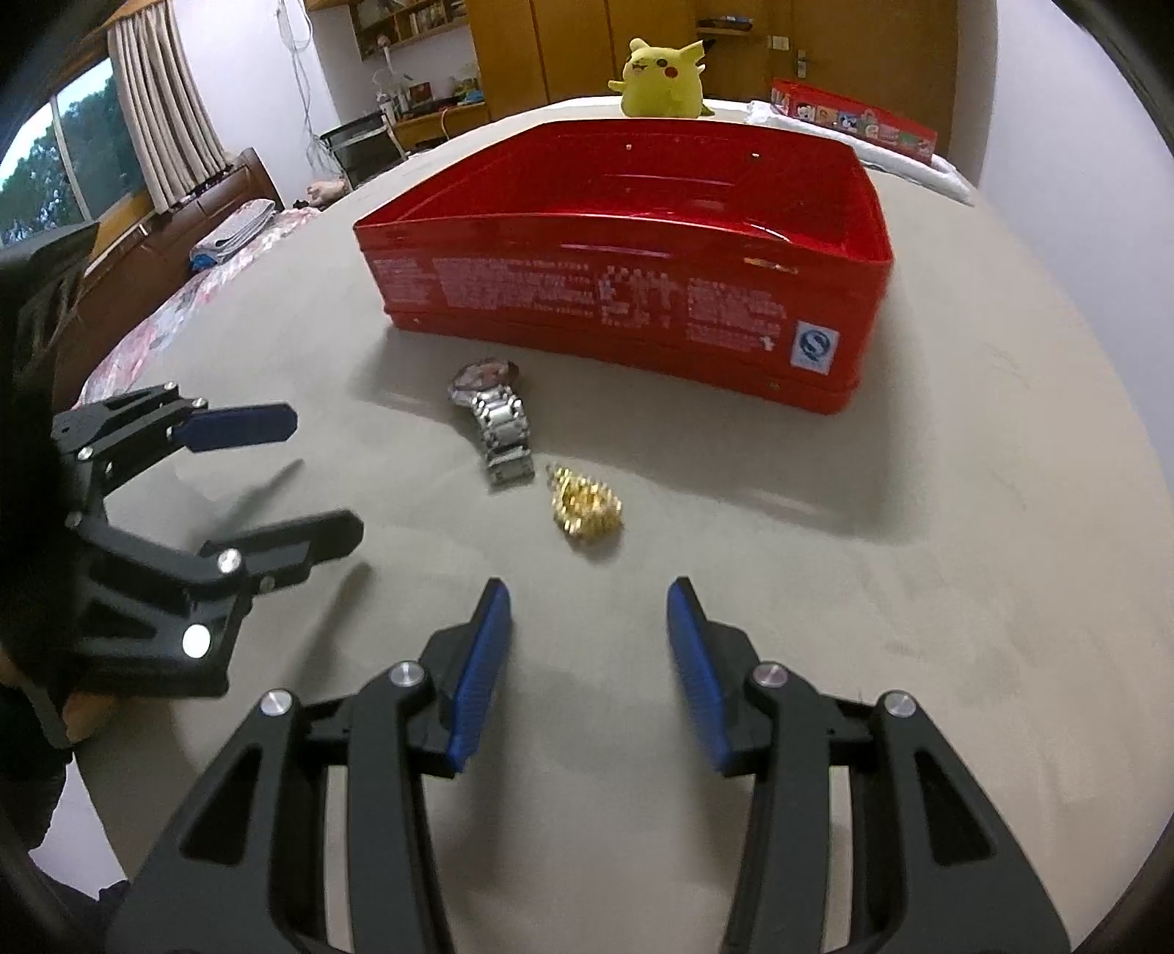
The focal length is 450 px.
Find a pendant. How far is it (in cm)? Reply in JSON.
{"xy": [585, 505], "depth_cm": 14.3}
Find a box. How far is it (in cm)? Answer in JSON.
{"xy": [638, 301], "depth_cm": 15.9}
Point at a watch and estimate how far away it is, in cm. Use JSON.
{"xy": [495, 418], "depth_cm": 15.8}
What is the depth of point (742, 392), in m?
0.171
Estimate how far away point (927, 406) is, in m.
0.158
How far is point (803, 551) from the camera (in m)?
0.130
